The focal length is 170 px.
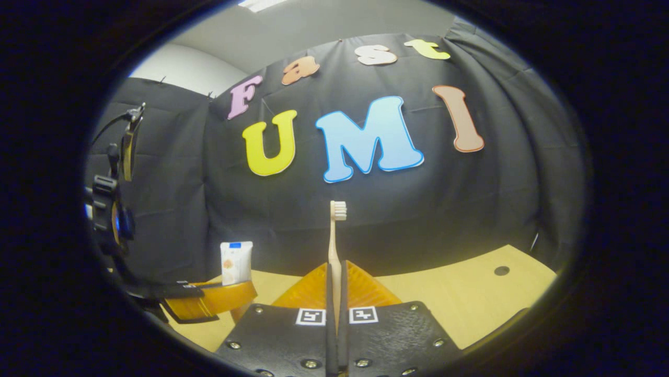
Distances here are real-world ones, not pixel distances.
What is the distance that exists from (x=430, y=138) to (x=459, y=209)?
0.948 feet

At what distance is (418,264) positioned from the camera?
493 mm

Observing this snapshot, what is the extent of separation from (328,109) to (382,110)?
0.218 meters

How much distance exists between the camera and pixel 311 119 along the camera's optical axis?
2.037ft

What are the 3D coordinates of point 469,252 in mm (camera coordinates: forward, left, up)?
(431, -500, -251)

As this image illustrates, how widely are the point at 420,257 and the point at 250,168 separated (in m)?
0.841

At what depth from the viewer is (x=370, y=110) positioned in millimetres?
532

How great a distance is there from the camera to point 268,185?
691 millimetres

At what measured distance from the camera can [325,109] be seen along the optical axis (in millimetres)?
599

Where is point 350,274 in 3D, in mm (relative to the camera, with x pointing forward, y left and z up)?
(115, -12, -72)

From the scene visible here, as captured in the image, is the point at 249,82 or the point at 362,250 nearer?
the point at 362,250

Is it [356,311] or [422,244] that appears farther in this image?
[422,244]

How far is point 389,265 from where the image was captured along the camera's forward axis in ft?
1.730

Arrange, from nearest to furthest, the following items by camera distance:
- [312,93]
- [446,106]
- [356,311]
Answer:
[356,311]
[446,106]
[312,93]

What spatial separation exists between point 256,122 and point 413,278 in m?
0.972

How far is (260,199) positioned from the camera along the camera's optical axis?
70.8 centimetres

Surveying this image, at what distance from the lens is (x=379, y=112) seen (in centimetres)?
52.1

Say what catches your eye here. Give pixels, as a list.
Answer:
- toothbrush [334,241]
